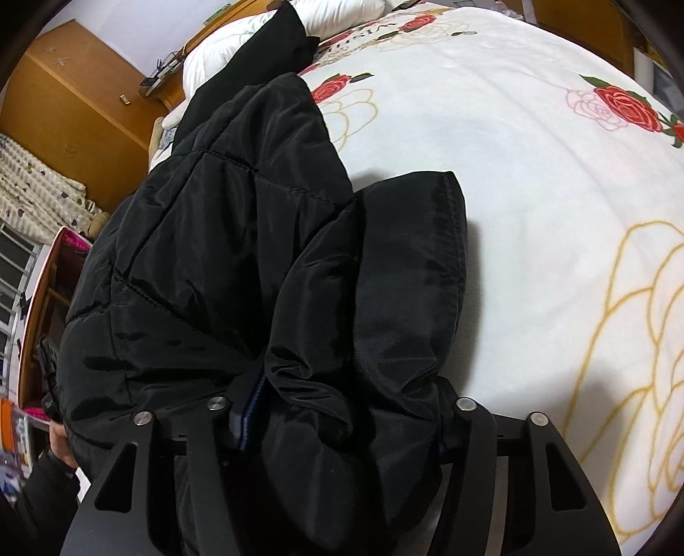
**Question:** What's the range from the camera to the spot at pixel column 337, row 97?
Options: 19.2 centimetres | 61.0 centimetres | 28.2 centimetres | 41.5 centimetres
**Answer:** 28.2 centimetres

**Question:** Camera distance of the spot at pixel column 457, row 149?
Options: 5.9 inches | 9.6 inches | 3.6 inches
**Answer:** 5.9 inches

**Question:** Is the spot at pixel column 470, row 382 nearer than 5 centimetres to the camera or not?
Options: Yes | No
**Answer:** No

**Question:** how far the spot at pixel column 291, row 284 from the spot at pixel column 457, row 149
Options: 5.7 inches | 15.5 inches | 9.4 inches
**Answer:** 5.7 inches

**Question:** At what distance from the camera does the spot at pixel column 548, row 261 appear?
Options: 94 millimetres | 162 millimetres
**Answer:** 94 millimetres

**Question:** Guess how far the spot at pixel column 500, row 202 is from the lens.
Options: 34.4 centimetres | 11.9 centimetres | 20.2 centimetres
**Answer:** 11.9 centimetres

